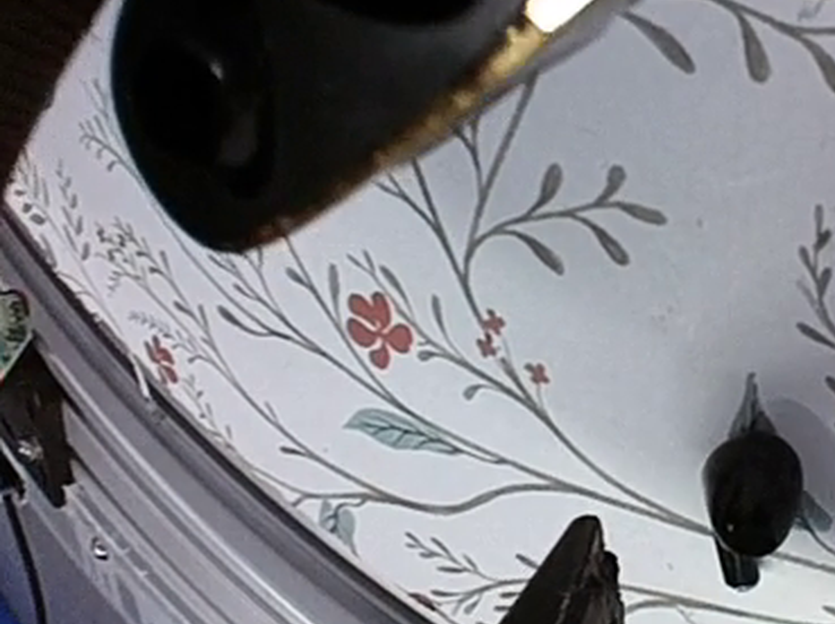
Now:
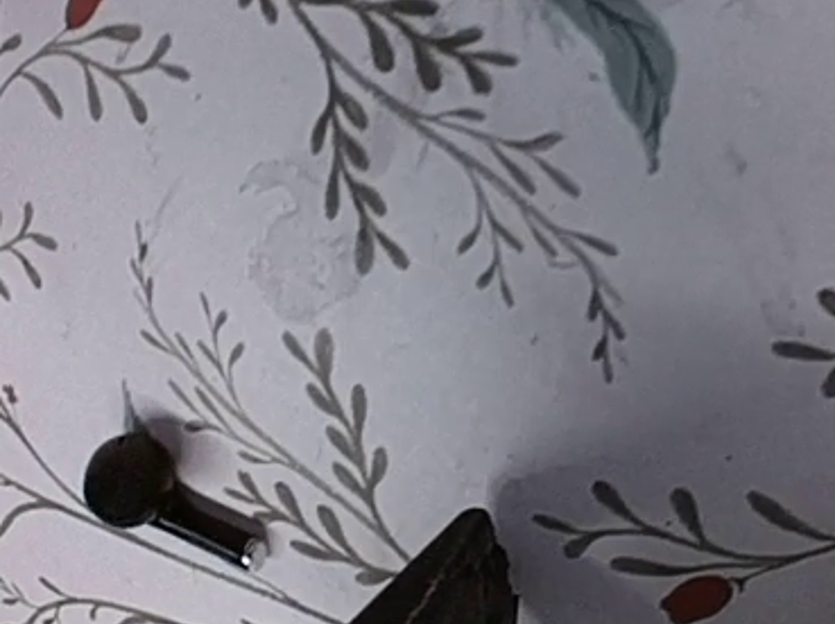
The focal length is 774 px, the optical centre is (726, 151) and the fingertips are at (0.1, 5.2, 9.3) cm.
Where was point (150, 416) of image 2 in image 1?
[780, 411]
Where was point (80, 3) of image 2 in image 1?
out of view
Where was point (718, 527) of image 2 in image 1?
out of view
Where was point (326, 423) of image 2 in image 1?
out of view
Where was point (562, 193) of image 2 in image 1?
out of view
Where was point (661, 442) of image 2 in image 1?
out of view
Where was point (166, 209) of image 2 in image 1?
out of view
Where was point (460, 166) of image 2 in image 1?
out of view
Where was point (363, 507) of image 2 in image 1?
out of view
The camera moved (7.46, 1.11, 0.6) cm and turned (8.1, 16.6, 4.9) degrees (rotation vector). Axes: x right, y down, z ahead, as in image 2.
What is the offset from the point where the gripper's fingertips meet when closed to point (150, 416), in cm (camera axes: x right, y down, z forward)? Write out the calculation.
Same point in image 1: (780, 411)
Lens distortion: too large to triangulate
Estimated depth ≈ 9.6 cm
Right of the camera ≈ -9.3 cm
Down from the camera ≈ 4.3 cm
From the fingertips = (right, down, depth) - fingertips = (-9.3, 4.3, 9.6) - (0.1, 5.2, 9.3) = (-9.4, -0.9, 0.3) cm
Between the fingers? no
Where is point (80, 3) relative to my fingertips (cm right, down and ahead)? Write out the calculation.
Same point in image 1: out of view, so can't triangulate
Estimated depth ≈ 9.4 cm
Right of the camera ≈ -10.6 cm
Down from the camera ≈ -2.4 cm
From the fingertips = (right, down, depth) - fingertips = (-10.6, -2.4, 9.4) - (0.1, 5.2, 9.3) = (-10.7, -7.6, 0.1) cm
Between the fingers? no
